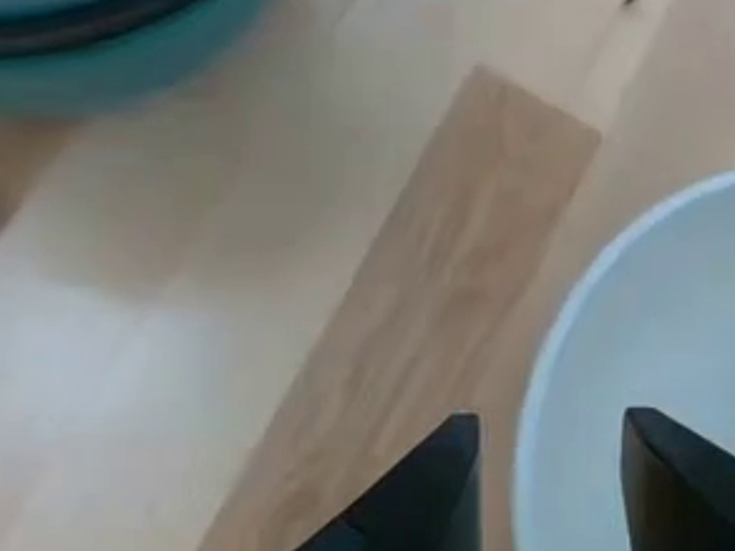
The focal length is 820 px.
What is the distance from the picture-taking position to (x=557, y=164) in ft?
0.81

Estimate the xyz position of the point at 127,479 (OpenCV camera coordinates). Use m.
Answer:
(-0.061, 0.052, 0.216)

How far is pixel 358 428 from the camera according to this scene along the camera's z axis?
0.731 ft

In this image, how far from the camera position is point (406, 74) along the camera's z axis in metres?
0.25

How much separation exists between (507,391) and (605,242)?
55 millimetres

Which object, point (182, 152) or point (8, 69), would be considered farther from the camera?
point (182, 152)

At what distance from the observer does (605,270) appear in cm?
16.5

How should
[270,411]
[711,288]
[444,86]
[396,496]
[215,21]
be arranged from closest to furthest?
[396,496], [215,21], [711,288], [270,411], [444,86]

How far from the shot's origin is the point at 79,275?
0.749ft

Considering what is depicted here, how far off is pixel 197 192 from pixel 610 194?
4.79 inches

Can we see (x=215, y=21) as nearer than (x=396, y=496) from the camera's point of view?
No

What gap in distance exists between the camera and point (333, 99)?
0.807 ft

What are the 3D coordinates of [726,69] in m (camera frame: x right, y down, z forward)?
(0.119, -0.069, 0.259)

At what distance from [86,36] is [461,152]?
120 millimetres

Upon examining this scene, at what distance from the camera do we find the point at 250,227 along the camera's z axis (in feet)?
0.77

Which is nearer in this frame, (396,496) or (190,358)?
(396,496)

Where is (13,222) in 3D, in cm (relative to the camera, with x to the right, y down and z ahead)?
(-9.3, -1.4, 23.1)

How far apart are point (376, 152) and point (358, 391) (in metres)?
0.07

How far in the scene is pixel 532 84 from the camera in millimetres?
252

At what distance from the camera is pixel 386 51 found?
25.1cm

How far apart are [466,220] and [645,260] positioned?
0.236 ft

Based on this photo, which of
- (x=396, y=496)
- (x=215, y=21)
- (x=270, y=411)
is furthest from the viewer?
(x=270, y=411)

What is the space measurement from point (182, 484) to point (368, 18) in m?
0.15
